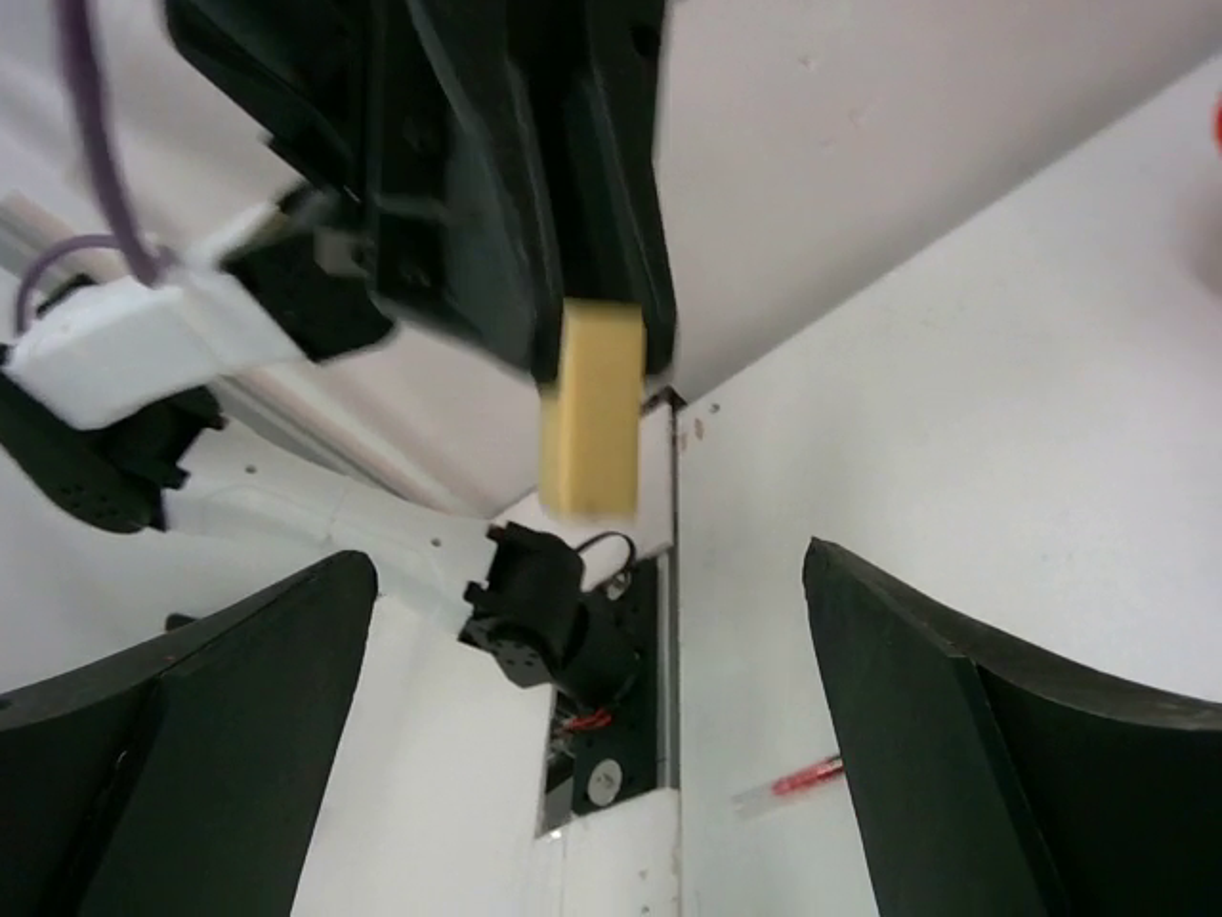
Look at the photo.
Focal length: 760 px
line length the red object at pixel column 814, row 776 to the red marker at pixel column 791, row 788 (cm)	1.6
